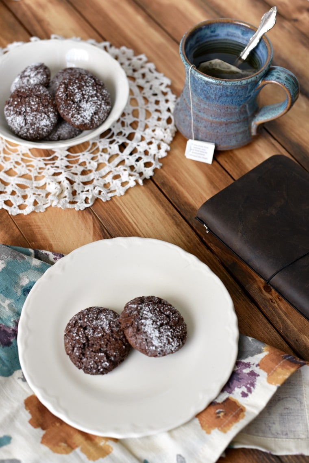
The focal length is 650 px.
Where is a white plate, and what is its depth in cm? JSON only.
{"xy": [139, 374], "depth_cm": 56.3}
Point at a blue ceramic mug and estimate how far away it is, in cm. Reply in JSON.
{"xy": [229, 95], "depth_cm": 64.8}
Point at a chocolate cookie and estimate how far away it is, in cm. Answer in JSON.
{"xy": [96, 340], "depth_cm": 55.4}
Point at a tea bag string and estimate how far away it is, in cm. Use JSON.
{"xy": [191, 99], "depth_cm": 67.8}
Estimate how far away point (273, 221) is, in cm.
61.7
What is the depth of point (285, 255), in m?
0.598
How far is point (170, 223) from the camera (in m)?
0.671
